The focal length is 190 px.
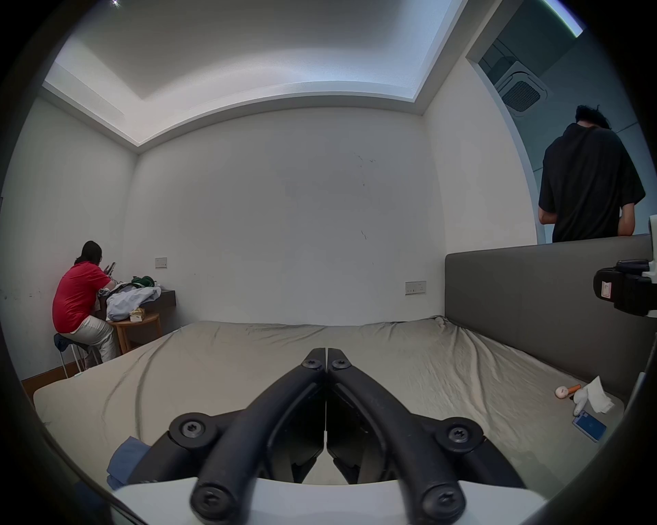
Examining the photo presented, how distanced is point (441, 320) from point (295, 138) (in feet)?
6.044

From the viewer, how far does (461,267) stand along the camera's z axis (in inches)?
43.88

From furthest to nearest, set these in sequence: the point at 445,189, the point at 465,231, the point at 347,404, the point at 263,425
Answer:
1. the point at 445,189
2. the point at 465,231
3. the point at 347,404
4. the point at 263,425

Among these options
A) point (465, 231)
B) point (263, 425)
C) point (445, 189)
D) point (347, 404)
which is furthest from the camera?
point (445, 189)

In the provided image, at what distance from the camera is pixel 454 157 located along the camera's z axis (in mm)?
1104

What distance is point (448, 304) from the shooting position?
1270 mm

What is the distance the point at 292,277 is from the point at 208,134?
1629mm

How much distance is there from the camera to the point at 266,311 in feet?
4.496

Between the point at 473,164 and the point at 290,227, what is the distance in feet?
4.430

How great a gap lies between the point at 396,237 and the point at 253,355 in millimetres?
1208

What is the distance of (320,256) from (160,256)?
1492mm

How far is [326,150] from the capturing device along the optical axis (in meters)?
1.385

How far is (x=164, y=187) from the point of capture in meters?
1.371

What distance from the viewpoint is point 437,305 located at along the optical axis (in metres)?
1.373

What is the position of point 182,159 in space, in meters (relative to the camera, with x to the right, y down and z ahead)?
(-1.433, -1.019, 1.375)

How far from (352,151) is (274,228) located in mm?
865

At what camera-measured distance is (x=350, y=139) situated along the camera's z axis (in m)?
1.387

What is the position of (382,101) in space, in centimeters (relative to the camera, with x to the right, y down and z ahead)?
(47.2, -144.1, 128.8)

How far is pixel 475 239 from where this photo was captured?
3.369ft

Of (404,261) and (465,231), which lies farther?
(404,261)

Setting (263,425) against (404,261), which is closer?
(263,425)

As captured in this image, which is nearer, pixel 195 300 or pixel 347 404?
pixel 347 404

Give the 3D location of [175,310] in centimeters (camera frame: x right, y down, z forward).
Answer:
(-137.8, 41.7, 136.1)
